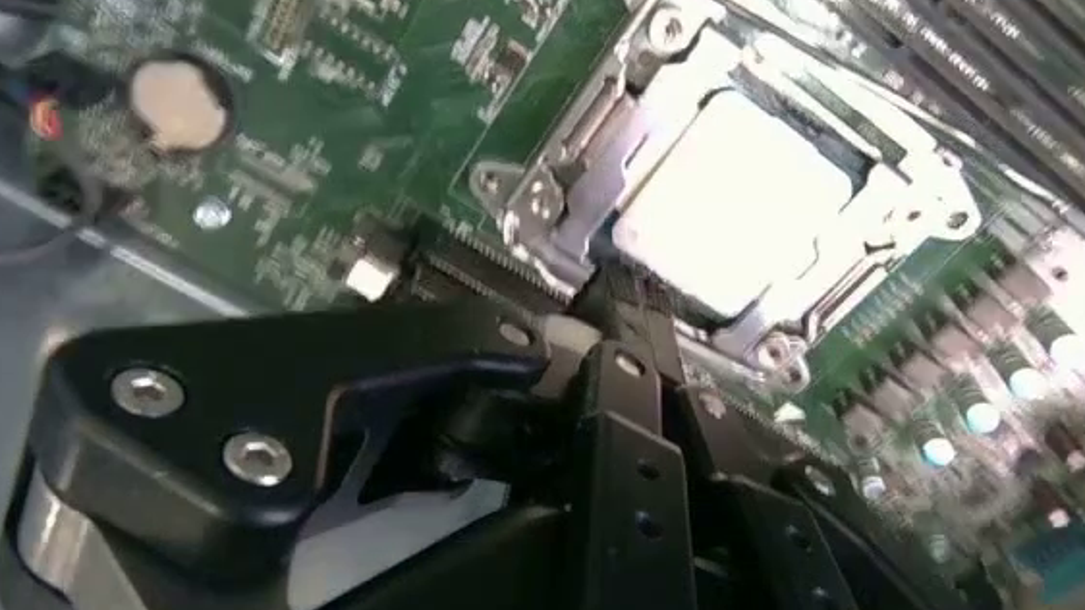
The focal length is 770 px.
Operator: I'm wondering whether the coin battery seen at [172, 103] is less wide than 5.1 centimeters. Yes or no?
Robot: Yes.
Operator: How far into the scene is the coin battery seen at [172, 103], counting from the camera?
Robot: 16.6 centimeters.
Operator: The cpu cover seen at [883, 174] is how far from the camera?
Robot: 16.6 centimeters.
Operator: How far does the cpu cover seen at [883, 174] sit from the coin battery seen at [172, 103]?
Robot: 15.6 centimeters.
